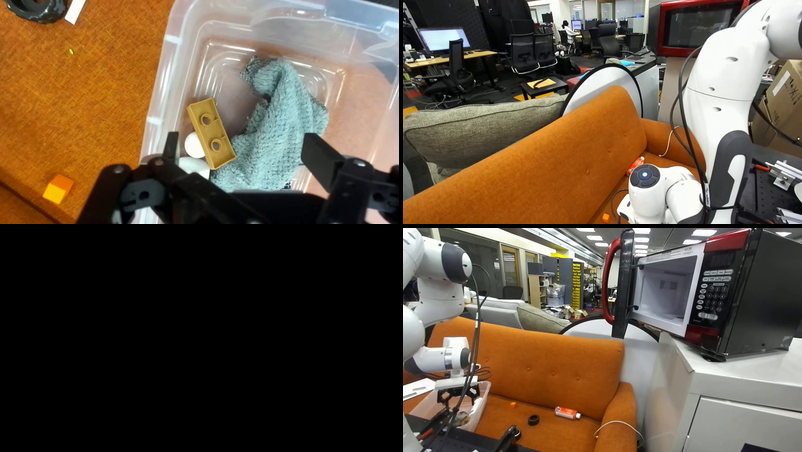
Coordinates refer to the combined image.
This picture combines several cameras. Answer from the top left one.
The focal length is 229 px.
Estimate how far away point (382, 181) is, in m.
0.111
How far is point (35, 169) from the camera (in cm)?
34.2
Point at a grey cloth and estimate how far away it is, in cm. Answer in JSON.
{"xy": [277, 127], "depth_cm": 27.5}
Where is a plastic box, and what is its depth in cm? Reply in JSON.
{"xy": [168, 90], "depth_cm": 19.6}
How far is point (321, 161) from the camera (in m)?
0.137
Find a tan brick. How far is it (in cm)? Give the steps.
Position in the image: (212, 131)
Edges: (198, 101), (223, 164)
Apparent size = √((223 − 198)² + (164 − 101)²) = 68 px
True size ≈ 8.9 cm
Distance = focal length × true size ÷ apparent size = 229 × 8.9 ÷ 68 = 30.0 cm
